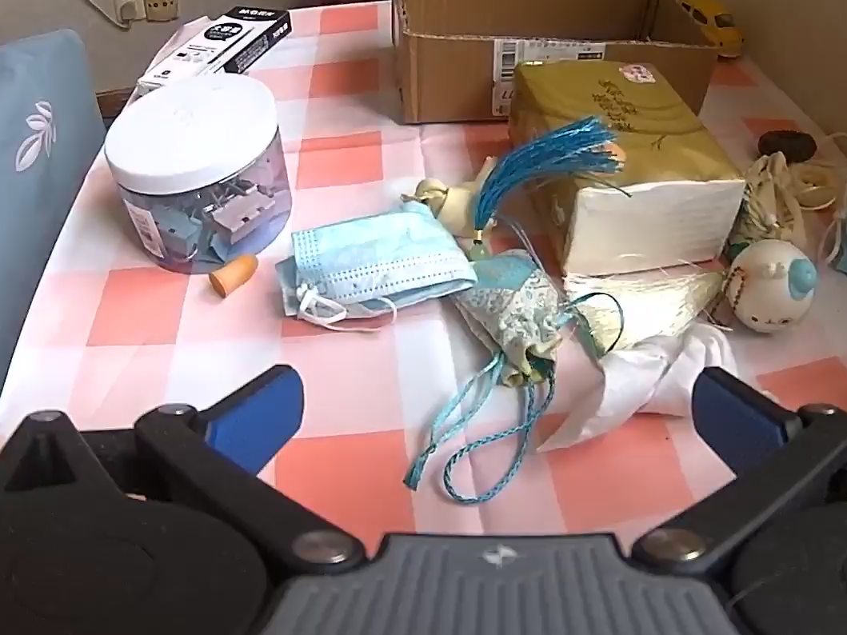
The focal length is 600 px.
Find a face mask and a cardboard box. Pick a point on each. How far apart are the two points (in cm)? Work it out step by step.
Face mask: pixel (392, 261), depth ≈ 27.6 cm
Cardboard box: pixel (441, 59), depth ≈ 38.0 cm
Gap across the image ≈ 12.7 cm
Depth gap = 38.0 − 27.6 = 10.4 cm
Straight-line distance = √(gap across the image² + depth gap²) = √(12.7² + 10.4²) = 16.4 cm
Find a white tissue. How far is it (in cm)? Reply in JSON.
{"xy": [654, 373], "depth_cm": 23.1}
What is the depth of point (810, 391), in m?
0.27
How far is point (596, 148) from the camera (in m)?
0.30
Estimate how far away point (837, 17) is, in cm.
43.1
